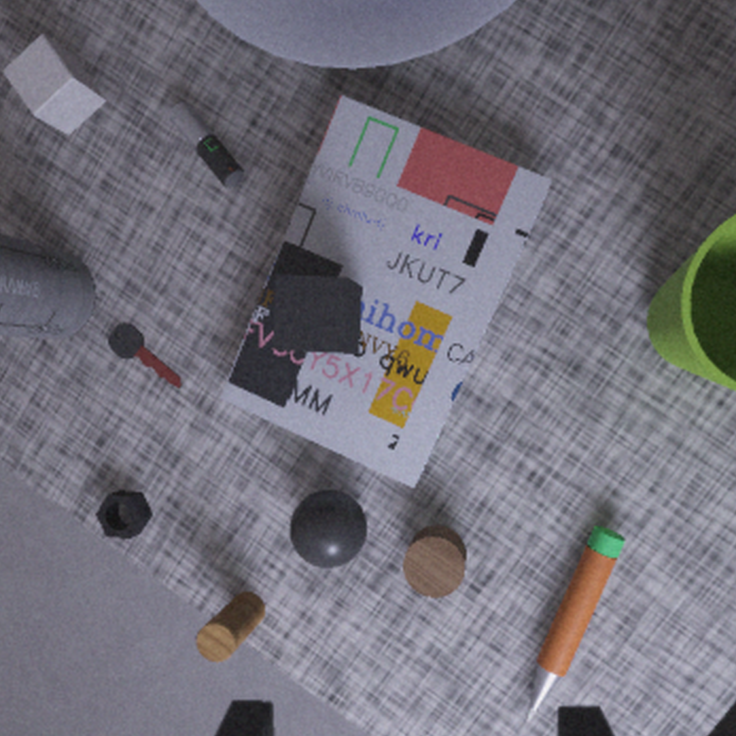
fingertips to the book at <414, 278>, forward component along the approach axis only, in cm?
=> 22.7 centimeters
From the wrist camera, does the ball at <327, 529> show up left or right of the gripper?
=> left
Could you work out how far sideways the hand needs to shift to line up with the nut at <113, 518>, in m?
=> left 0.182 meters
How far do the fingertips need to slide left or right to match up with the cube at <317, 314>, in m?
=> left 0.047 meters
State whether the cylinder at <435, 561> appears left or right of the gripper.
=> right
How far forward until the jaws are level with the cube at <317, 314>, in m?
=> 0.194 meters
